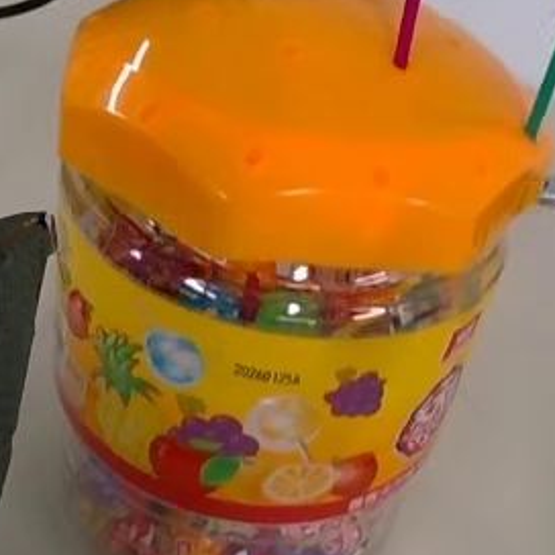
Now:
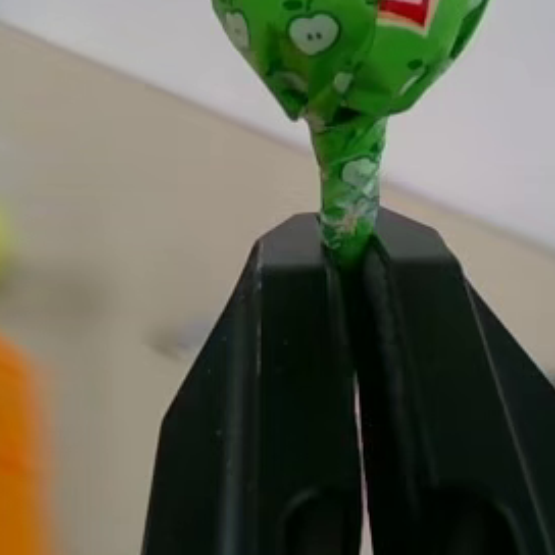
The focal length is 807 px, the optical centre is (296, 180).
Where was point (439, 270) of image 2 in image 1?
on the gripper
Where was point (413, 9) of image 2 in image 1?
moved
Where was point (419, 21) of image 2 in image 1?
moved
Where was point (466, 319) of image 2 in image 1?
on the gripper
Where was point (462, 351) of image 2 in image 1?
on the gripper
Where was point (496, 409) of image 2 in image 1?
on the gripper
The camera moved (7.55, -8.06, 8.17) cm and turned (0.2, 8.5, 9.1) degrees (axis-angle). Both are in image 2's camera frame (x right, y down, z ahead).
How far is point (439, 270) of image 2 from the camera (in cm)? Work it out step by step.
Match in image 1: it moves with the camera, so can't triangulate
Depth ~ 7.8 cm
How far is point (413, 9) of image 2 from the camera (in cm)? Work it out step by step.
Match in image 1: it moved, so can't triangulate
Depth ~ 7.8 cm
